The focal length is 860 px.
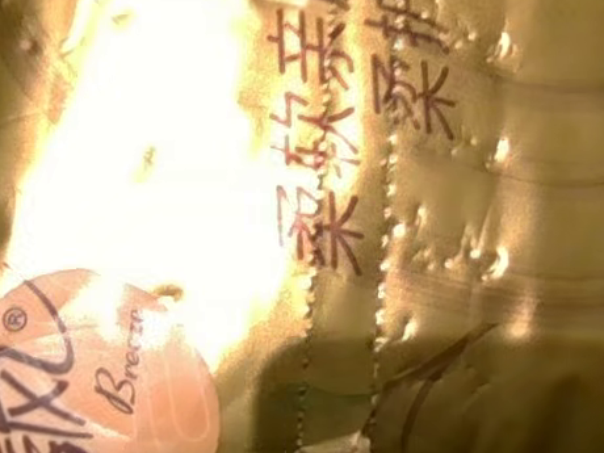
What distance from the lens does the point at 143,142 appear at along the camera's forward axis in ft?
0.25

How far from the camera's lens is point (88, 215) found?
0.07m

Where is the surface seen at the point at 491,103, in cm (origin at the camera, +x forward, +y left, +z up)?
(8.2, -1.8, 1.2)

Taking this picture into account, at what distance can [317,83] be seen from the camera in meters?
0.08

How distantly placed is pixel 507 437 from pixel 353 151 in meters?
0.03

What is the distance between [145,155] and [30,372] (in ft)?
0.07

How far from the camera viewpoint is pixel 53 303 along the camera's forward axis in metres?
0.07

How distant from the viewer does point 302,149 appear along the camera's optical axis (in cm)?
7.7

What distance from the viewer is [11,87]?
7.5 centimetres

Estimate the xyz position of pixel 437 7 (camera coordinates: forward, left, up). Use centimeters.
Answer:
(8.1, -1.3, 2.1)

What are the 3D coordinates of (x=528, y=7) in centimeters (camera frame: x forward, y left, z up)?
(8.3, -2.2, 2.1)

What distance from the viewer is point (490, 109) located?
0.08m

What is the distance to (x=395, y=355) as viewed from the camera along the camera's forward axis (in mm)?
76

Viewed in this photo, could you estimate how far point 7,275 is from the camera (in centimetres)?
7.3

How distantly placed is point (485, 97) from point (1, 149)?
4.5cm

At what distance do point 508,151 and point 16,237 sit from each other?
0.05m
